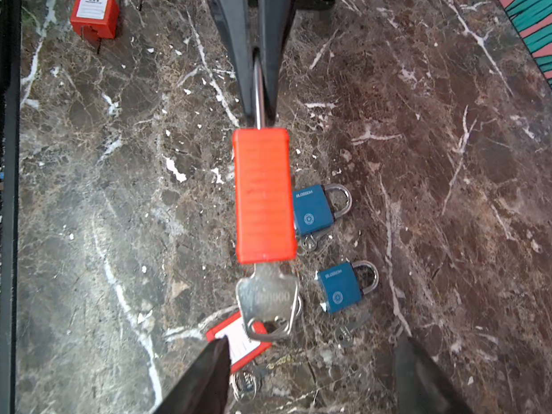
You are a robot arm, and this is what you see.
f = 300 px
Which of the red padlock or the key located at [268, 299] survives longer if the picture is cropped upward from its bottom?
The red padlock.
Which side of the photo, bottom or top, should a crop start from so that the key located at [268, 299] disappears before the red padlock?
Bottom.
